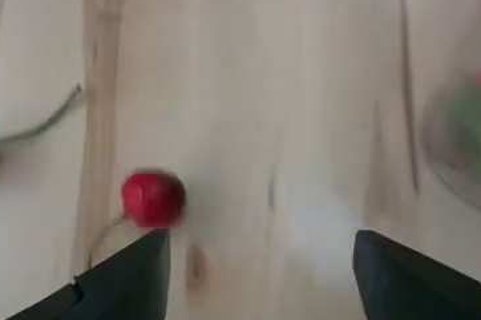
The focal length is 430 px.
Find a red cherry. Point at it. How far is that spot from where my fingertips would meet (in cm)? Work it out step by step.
Where the fingertips would meet: pixel (263, 248), depth ≈ 11.0 cm
Red cherry: pixel (154, 189), depth ≈ 15.0 cm
Forward = object depth − fingertip depth = 15.0 − 11.0 = 4.0 cm
Right of the fingertips ≈ -3.4 cm
Down from the fingertips ≈ -1.3 cm
Total distance = √(forward² + right² + down²) = √(4.0² + (-3.4)² + (-1.3)²) = 5.4 cm
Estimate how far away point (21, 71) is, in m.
0.183
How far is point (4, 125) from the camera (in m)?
0.178
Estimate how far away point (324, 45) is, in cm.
17.9
